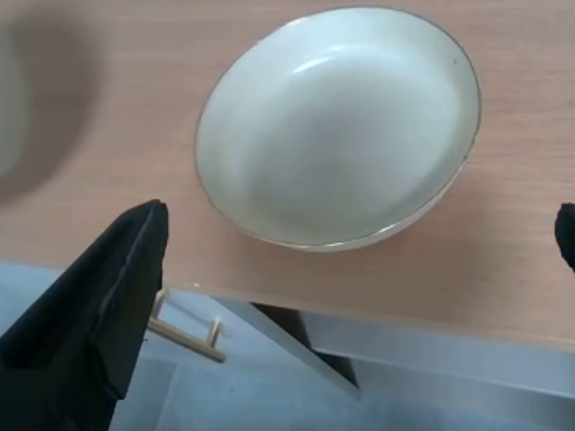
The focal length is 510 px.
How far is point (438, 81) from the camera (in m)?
0.248
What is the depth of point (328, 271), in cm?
22.3
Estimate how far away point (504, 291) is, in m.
0.201
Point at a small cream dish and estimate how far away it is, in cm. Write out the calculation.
Position in the image: (338, 126)
Opposite edges: (240, 227), (439, 28)
Size in pixels = sqrt((439 - 240)**2 + (227 - 28)**2) = 281 px
True size ~ 13.2 cm
Distance = focal length * true size / size in pixels = 510 * 13.2 / 281 = 24.0 cm
